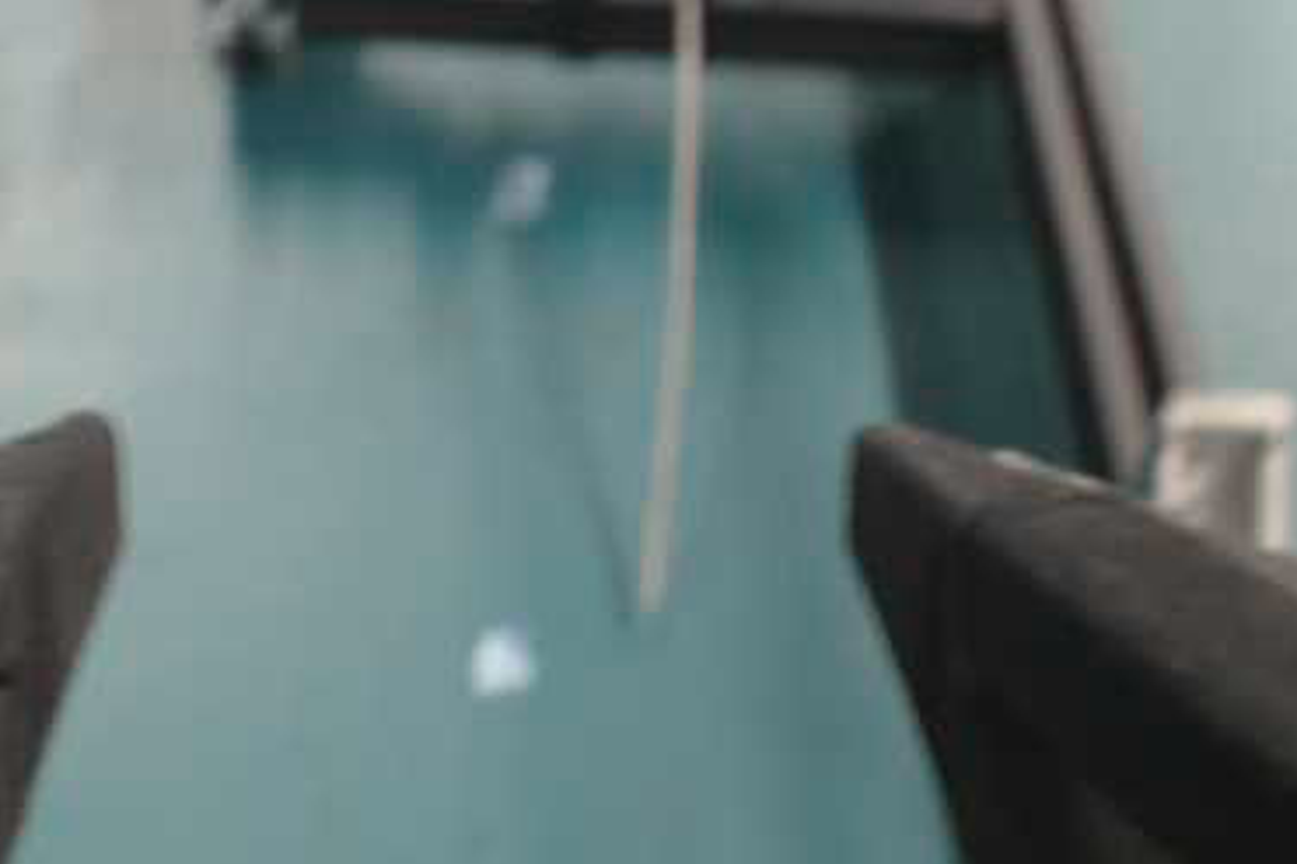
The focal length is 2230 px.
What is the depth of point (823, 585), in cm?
39.4
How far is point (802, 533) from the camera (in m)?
0.40
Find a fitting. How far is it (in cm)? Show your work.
Location: (1232, 470)
Endpoints: (1148, 464), (1291, 469)
Span in the image = sqrt((1291 - 1148)**2 + (469 - 464)**2) = 143 px
True span ~ 2.3 cm
Depth = focal length * true span / span in the image = 2230 * 2.3 / 143 = 35.9 cm
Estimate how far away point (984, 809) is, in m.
0.14
